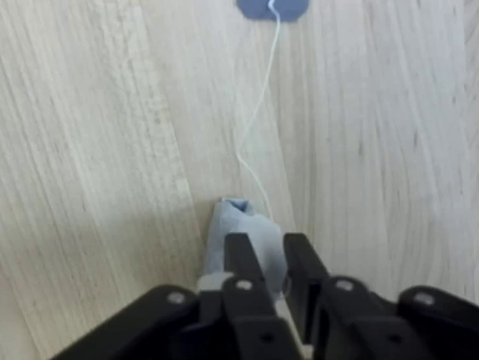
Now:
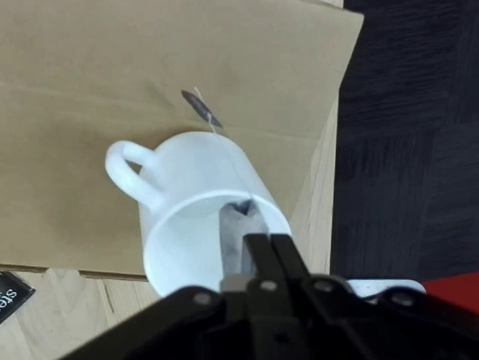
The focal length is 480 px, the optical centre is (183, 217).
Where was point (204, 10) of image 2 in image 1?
out of view
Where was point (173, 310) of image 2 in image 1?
on the gripper
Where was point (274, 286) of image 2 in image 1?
on the gripper
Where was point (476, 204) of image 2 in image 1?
out of view
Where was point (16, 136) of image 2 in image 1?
out of view
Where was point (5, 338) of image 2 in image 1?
out of view
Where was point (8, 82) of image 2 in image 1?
out of view
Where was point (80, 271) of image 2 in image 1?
out of view
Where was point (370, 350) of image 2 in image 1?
on the gripper
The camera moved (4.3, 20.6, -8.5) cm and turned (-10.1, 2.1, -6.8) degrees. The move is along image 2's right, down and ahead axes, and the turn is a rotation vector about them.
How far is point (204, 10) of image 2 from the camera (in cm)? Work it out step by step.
Match in image 1: out of view, so can't triangulate
Depth by eye ≈ 27.1 cm
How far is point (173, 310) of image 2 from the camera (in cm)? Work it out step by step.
Match in image 1: it moves with the camera, so can't triangulate
Depth by eye ≈ 11.4 cm
